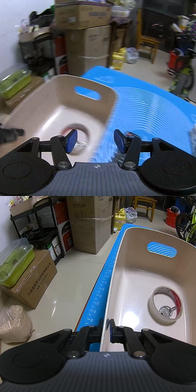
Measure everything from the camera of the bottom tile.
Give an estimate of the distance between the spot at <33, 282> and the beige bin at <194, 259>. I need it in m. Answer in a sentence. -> The straight-line distance between the spot at <33, 282> and the beige bin at <194, 259> is 0.834 meters.
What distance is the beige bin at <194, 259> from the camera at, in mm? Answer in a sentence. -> Seen from the camera, the beige bin at <194, 259> lies at a depth of 191 millimeters.
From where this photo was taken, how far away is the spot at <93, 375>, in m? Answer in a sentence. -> From the viewpoint of this photo, the spot at <93, 375> is 0.041 meters away.
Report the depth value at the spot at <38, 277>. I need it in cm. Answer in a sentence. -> From the viewpoint of this photo, the spot at <38, 277> is 72.0 centimeters away.
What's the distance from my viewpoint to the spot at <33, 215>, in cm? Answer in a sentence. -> Relative to the camera, the spot at <33, 215> sits at a depth of 70.0 centimeters.
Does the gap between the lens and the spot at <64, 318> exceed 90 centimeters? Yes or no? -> No
